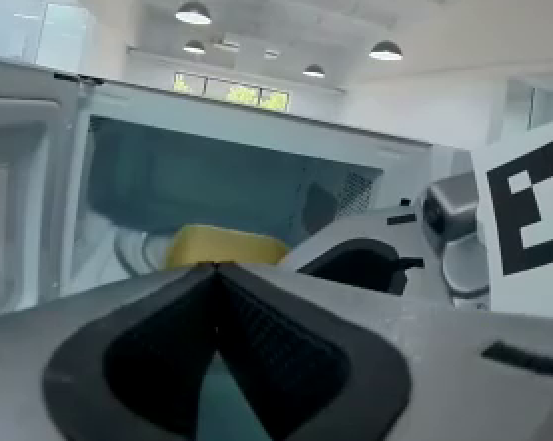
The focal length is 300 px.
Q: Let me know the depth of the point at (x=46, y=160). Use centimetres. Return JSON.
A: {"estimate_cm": 17.9}
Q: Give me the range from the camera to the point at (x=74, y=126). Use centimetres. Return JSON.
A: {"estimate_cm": 20.4}
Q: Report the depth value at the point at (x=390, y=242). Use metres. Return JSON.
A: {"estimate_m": 0.173}
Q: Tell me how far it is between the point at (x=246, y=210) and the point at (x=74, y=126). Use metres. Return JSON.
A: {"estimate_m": 0.371}
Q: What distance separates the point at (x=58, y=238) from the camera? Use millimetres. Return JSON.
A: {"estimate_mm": 232}
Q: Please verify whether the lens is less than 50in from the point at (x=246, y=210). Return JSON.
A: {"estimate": true}
